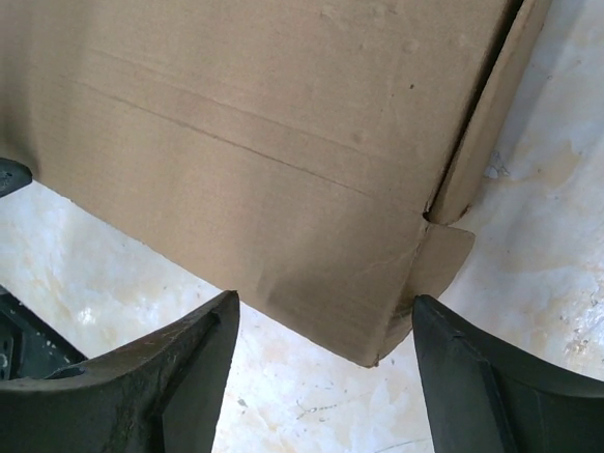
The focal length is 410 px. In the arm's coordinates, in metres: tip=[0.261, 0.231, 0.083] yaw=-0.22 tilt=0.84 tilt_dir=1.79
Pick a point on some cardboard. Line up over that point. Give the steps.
Cardboard: at (286, 145)
Going straight down, the gripper lands at: (321, 305)
Offset right in the picture ≈ -0.012 m
Offset up in the picture ≈ 0.057 m
Picture right, in the arm's axes = (cos(yaw), sin(yaw)) = (cos(-0.22), sin(-0.22)) = (0.976, -0.218)
Picture up, in the arm's axes = (-sin(yaw), cos(yaw)) = (0.218, 0.976)
Move = offset right · picture right + offset up · picture up = -0.012 · (0.976, -0.218) + 0.057 · (0.218, 0.976) = (0.001, 0.058) m
Target = tip + move = (0.261, 0.231) + (0.001, 0.058) = (0.262, 0.289) m
Distance to move = √(0.001² + 0.058²) = 0.058 m
Lined up already (within 0.02 m)? 0.058 ≥ 0.02, so no
